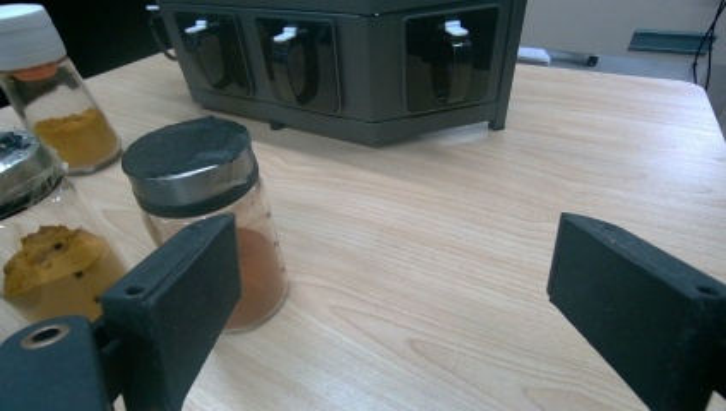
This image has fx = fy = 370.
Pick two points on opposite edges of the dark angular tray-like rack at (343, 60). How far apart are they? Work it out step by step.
Real size ≈ 36.1 cm
Opposite edges: (184, 72), (514, 72)
Size in pixels = 514 - 184 = 330 px
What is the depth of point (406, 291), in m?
0.232
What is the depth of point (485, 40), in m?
0.316
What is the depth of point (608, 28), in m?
1.348
